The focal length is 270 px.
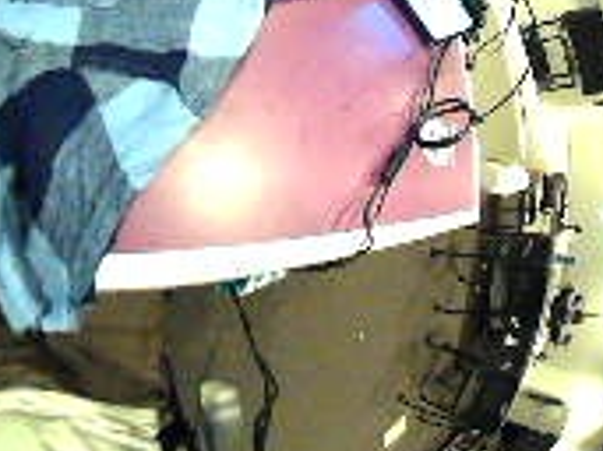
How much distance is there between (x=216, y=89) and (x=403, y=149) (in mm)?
263

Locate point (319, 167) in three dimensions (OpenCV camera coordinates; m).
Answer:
(0.020, -0.062, 0.289)

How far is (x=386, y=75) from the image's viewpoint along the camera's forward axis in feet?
1.147

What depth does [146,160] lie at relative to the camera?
169 millimetres

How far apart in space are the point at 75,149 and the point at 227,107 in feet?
0.437

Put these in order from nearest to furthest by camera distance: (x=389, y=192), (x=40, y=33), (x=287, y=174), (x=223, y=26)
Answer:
(x=40, y=33) → (x=223, y=26) → (x=287, y=174) → (x=389, y=192)

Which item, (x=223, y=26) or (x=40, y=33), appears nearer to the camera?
(x=40, y=33)

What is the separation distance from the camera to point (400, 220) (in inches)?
15.10

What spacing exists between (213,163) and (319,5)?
0.251 meters

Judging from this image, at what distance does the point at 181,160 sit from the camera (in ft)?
0.674

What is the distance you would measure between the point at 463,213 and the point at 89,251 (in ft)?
1.957

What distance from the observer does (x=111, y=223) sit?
15.7 cm

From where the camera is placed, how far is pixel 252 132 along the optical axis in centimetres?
24.0

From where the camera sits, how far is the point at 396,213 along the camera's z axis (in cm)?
37.7

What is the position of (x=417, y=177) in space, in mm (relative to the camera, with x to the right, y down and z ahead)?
(182, -70, 406)

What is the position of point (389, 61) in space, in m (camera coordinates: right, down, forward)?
(0.138, -0.239, 0.354)

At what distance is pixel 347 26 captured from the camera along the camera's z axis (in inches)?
11.95

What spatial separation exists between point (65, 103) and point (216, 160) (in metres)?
0.129

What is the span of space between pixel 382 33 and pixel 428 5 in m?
0.121

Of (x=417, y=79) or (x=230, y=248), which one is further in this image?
(x=417, y=79)

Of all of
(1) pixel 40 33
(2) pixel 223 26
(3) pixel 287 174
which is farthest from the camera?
(3) pixel 287 174

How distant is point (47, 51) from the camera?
0.112m
